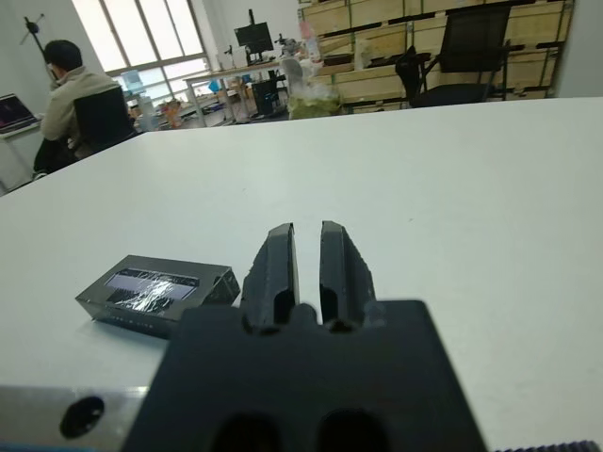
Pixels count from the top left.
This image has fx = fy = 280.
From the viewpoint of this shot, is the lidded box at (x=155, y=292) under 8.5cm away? no
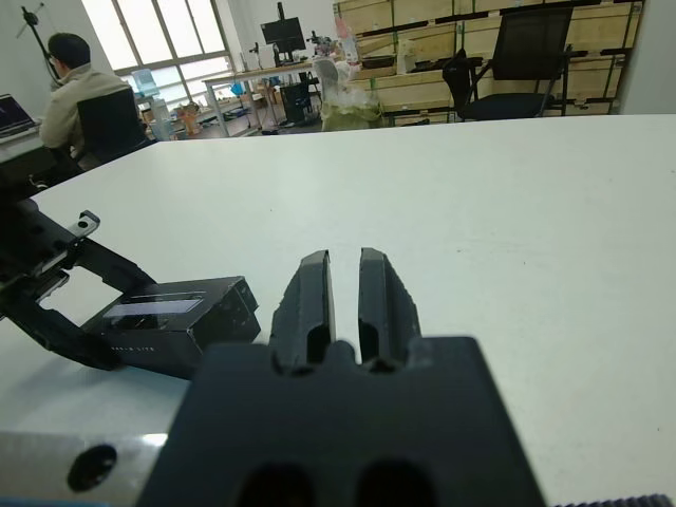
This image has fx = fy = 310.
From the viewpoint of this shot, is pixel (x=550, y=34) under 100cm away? no
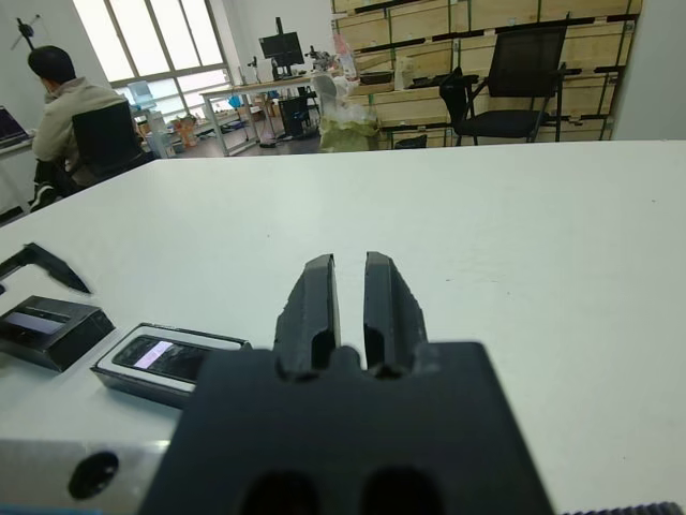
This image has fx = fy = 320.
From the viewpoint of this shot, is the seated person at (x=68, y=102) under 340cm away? yes
